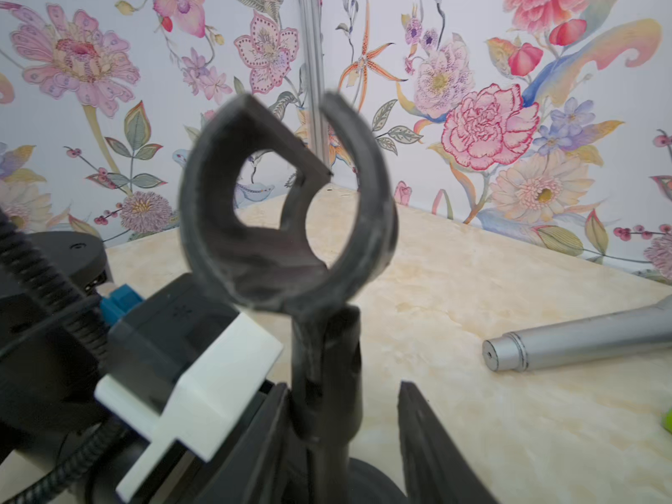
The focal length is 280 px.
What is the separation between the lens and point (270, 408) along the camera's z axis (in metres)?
0.08

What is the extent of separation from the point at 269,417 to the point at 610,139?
0.52 meters

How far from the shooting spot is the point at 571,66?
1.201ft

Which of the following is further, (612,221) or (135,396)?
(612,221)

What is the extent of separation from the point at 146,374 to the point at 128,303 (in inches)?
1.13

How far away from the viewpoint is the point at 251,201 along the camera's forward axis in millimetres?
717

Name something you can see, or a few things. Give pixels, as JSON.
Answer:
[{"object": "open C-shaped clip", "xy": [282, 204]}]

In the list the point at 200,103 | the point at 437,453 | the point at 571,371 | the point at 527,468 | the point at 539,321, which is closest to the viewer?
the point at 437,453

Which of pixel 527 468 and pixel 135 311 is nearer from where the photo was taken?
pixel 135 311

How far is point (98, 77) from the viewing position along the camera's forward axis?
0.48 meters

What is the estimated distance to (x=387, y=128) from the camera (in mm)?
621

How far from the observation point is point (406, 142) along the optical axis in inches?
23.46

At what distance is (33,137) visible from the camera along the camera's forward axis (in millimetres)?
458

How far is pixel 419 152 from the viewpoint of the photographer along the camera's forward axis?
58.1 cm

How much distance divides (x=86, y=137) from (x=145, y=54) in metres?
0.17

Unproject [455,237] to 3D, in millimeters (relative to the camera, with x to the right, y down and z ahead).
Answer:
(207, -25, 481)

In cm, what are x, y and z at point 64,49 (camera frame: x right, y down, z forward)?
(-42.8, -29.8, 44.9)

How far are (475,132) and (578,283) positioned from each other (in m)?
0.28
